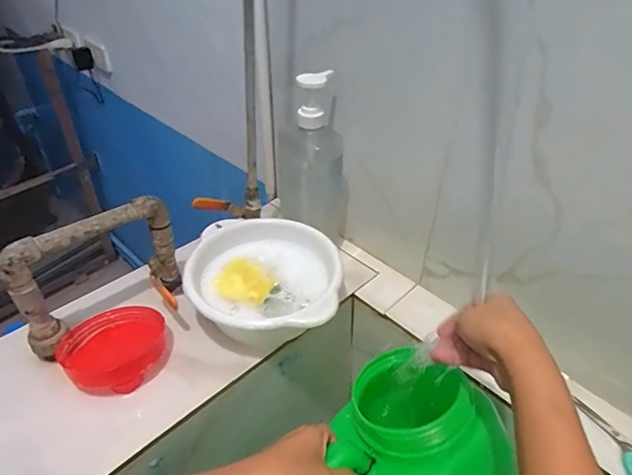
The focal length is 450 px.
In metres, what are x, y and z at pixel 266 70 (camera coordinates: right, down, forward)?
(-0.082, -0.276, 0.745)

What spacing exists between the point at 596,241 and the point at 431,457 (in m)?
0.270

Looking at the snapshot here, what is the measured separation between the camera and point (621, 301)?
0.479 metres

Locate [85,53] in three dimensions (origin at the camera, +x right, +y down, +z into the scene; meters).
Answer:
(-0.653, -0.520, 1.278)

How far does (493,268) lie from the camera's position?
57.2 centimetres

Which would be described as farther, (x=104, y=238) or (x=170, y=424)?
(x=104, y=238)

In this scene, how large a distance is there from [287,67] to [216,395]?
0.483 metres

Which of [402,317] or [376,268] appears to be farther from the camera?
[376,268]

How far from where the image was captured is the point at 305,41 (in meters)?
0.653

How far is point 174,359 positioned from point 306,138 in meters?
0.334

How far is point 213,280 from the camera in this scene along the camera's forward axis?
24.23 inches

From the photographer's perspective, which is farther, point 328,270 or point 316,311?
point 328,270

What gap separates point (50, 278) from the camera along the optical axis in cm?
173.0

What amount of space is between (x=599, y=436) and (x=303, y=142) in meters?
0.494

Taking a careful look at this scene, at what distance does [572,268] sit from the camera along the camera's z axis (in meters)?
0.499

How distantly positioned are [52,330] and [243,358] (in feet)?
0.762

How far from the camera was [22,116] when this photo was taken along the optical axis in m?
1.787

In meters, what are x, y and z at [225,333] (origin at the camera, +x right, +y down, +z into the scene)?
(-0.118, 0.125, 0.589)

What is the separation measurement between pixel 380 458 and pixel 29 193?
1.552m

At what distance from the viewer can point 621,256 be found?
1.456 ft

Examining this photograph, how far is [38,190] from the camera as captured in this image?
1.568 metres

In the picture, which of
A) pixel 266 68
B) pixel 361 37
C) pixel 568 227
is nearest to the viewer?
pixel 568 227

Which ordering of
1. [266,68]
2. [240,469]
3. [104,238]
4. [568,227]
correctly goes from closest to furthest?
1. [240,469]
2. [568,227]
3. [266,68]
4. [104,238]
